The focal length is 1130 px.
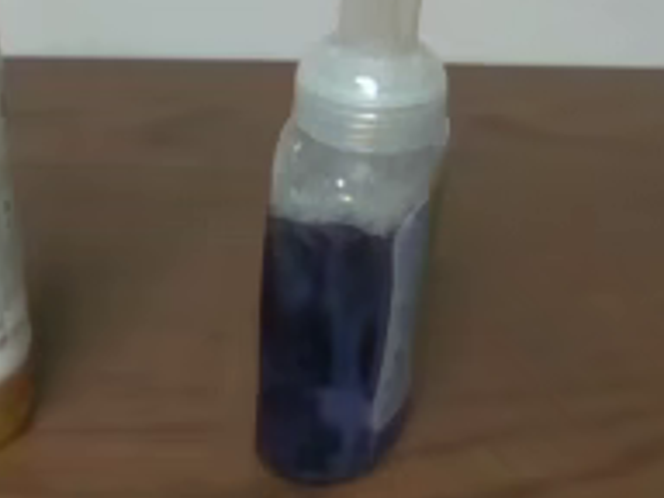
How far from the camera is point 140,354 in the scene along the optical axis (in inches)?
15.37

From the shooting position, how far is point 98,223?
461 millimetres

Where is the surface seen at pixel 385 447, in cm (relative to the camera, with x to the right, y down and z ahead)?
(1.6, 6.2, 35.5)

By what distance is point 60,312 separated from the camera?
1.338 feet

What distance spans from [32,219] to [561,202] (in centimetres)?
23.1

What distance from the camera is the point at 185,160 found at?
513 millimetres

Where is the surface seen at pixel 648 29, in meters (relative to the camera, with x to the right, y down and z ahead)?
(0.173, -0.122, 0.628)

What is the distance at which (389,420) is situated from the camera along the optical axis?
34.5 centimetres

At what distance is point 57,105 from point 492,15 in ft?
0.785

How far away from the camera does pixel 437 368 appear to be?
1.311ft

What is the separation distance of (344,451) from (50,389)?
0.104 m

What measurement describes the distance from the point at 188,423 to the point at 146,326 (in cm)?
5.4

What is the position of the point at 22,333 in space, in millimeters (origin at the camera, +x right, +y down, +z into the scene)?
(-93, 25, 331)

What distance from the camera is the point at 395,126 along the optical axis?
0.958 feet

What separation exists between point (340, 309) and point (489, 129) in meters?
0.271

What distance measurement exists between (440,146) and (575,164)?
0.818 ft

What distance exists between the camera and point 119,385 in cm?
37.7

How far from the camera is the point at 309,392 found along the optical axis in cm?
32.8
